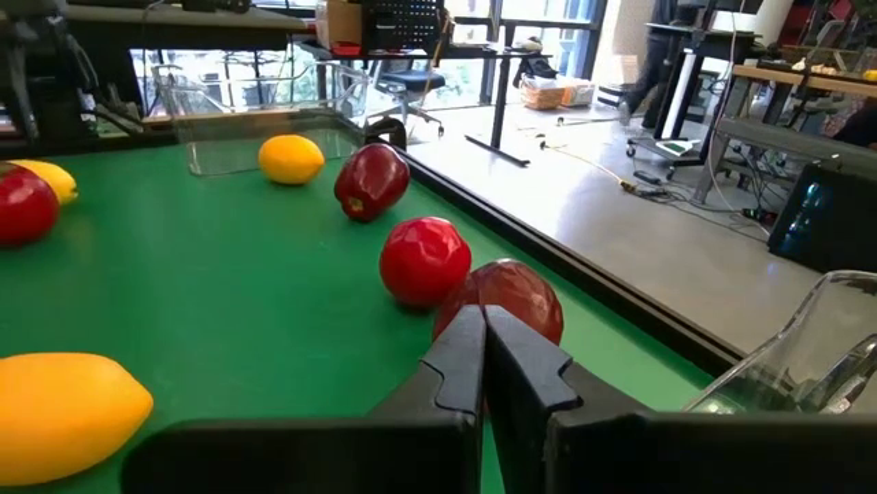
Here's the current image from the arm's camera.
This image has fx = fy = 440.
Does the bright red tomato-like fruit at (29,201) lie left or right of the jaws? Use a full sentence.
To line up with the bright red tomato-like fruit at (29,201), the gripper must shift left.

Does the TCP fall short of the bright red tomato-like fruit at (29,201) after 38 centimeters along its heading?
No.

